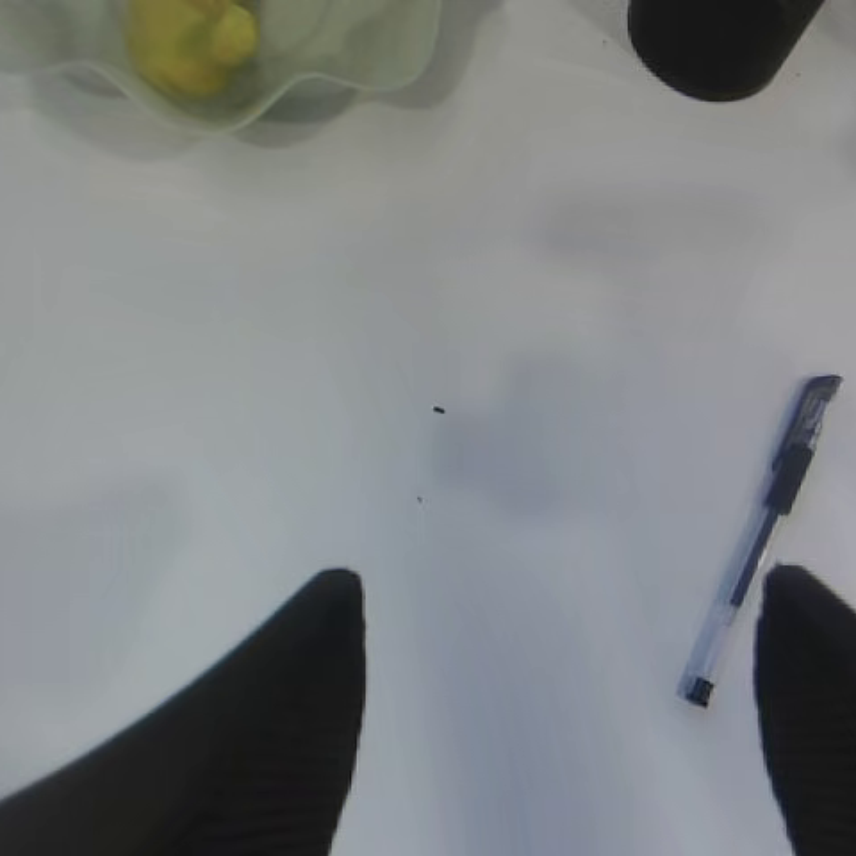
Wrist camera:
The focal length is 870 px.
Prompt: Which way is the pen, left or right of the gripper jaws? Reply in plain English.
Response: In this image, the pen sits on the gripper's right.

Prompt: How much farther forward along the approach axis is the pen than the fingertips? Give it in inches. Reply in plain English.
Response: Along the gripper's pointing direction, the pen lies ahead of the fingertips by 8.1 inches.

